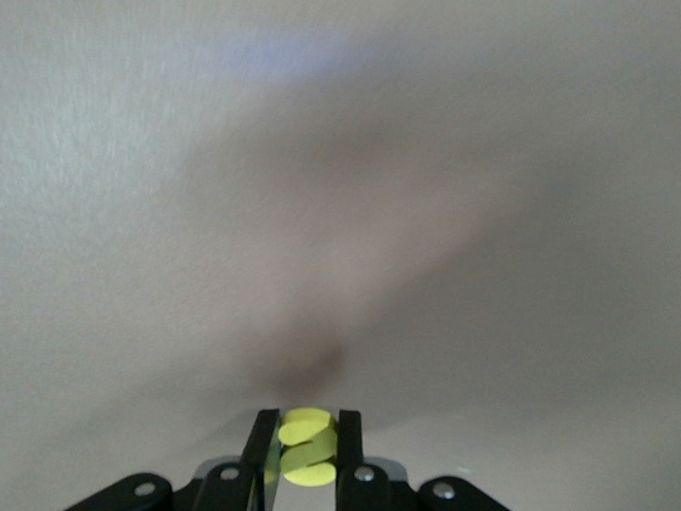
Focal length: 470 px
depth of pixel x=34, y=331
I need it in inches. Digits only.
6.1
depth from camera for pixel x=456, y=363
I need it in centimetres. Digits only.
16.9
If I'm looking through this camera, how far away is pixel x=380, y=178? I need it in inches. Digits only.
5.9
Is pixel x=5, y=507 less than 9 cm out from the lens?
no
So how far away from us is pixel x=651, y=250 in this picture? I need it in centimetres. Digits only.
16.3
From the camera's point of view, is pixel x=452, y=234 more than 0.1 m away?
yes
